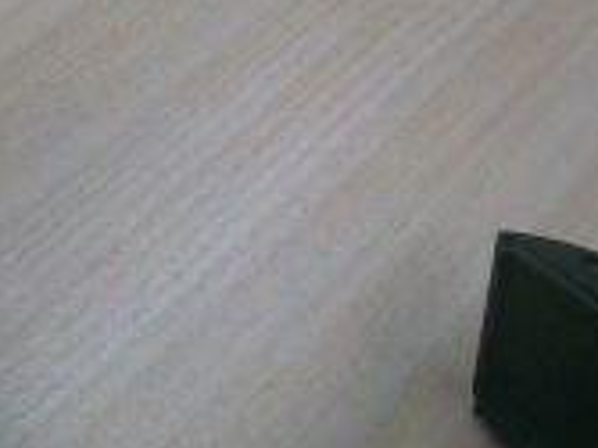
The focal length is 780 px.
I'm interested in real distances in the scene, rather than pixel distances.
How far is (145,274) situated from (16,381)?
2.4cm

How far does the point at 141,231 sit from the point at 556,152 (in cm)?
6.9

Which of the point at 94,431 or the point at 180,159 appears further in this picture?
the point at 180,159

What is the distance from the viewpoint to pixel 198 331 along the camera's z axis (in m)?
0.110

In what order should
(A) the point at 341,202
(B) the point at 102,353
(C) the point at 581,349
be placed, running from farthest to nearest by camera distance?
1. (A) the point at 341,202
2. (B) the point at 102,353
3. (C) the point at 581,349

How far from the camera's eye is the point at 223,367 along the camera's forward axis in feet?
0.354

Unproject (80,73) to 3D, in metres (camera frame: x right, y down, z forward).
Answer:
(-0.037, -0.025, 0.127)

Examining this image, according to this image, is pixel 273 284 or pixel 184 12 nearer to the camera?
pixel 273 284

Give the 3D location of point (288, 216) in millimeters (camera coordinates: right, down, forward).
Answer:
(-2, -1, 122)

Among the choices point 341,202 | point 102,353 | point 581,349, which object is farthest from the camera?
point 341,202

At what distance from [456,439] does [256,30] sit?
7.4cm

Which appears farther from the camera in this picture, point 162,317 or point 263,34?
point 263,34

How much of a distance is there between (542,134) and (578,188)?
0.011 meters

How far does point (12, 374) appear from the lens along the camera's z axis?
101 millimetres

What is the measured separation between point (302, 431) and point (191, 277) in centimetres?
2.6

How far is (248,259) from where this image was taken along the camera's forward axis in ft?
0.383

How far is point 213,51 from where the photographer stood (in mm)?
135

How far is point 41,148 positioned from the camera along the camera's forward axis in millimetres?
119

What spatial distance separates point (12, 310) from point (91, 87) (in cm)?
4.1

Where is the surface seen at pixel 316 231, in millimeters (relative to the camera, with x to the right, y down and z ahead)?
(2, 1, 121)

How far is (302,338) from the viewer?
0.113 m

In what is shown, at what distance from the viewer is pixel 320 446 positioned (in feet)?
0.347

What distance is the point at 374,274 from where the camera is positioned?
0.120 m
